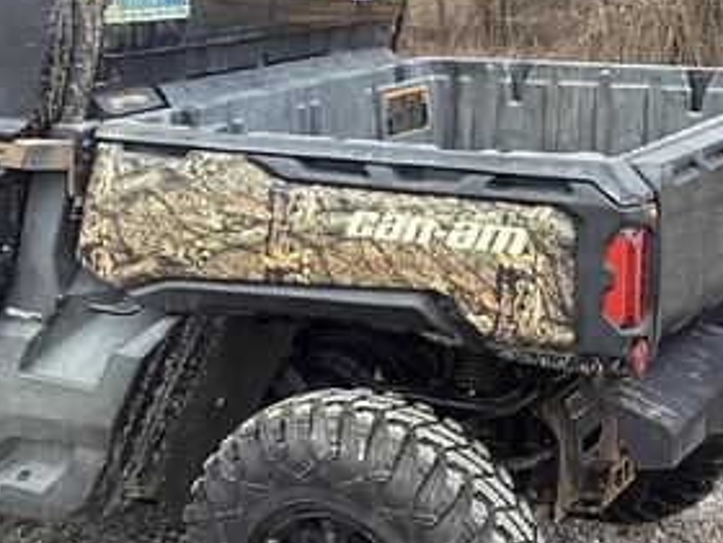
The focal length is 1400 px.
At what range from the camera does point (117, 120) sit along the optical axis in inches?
128

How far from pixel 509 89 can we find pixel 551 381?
1.73 metres

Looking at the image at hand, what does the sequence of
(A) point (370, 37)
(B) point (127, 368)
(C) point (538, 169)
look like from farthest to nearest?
1. (A) point (370, 37)
2. (B) point (127, 368)
3. (C) point (538, 169)

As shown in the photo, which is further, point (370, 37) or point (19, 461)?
point (370, 37)

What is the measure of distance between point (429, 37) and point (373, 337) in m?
19.2

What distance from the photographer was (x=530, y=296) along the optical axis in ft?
8.91

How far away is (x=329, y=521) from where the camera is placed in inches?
118

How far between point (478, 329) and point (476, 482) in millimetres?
339

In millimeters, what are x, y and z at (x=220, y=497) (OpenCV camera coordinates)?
(-310, 496, 3081)

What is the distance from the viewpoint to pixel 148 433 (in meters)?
3.37

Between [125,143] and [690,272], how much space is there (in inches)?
49.1

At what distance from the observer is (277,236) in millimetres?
2930

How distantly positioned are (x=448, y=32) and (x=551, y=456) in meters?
19.1

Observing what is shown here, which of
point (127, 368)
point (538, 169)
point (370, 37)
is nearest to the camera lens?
point (538, 169)

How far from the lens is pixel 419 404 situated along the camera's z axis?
127 inches

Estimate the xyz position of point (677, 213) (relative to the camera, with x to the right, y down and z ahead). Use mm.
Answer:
(609, -115, 2799)

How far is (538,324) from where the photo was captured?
8.94ft

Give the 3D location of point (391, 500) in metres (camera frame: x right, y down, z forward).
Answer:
(0.06, 0.47, 2.90)

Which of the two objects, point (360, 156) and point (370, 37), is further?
point (370, 37)

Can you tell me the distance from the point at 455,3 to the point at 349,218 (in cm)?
1999

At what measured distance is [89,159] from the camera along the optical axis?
3.21m

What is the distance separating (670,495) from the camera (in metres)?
4.45
